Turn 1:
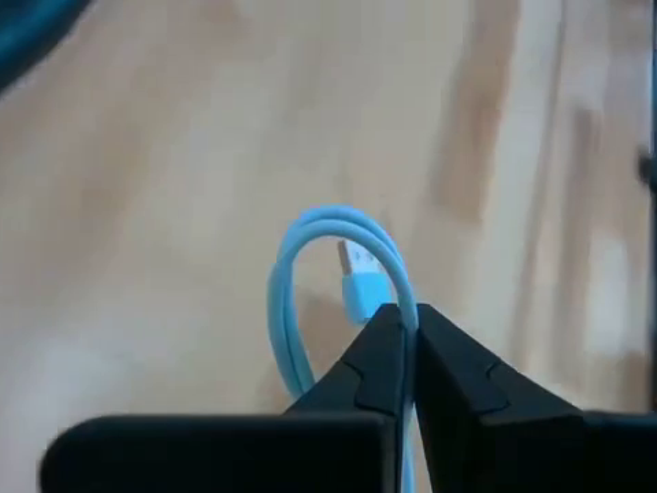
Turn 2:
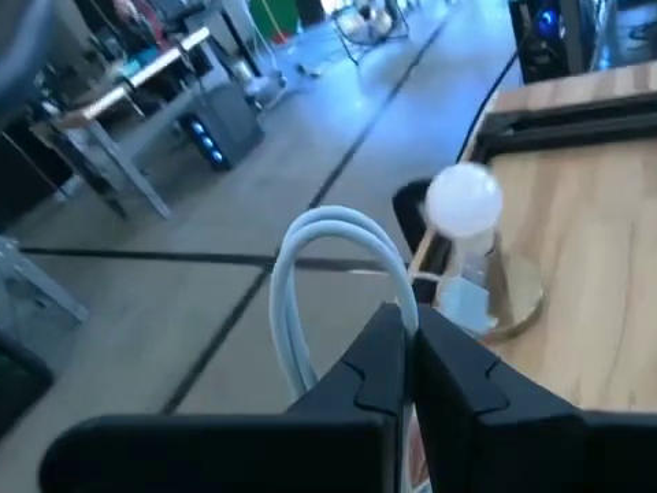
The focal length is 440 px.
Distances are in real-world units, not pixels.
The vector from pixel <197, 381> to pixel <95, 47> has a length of 2.761 metres.
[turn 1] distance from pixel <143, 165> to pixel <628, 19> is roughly 0.401 metres
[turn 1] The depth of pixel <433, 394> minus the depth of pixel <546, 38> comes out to -0.235 metres.
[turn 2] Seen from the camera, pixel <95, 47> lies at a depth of 3.380 metres.
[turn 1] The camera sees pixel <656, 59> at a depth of 0.351 metres.
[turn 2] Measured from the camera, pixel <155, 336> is 2.298 metres away.
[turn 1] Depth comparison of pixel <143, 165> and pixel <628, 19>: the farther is pixel <628, 19>.
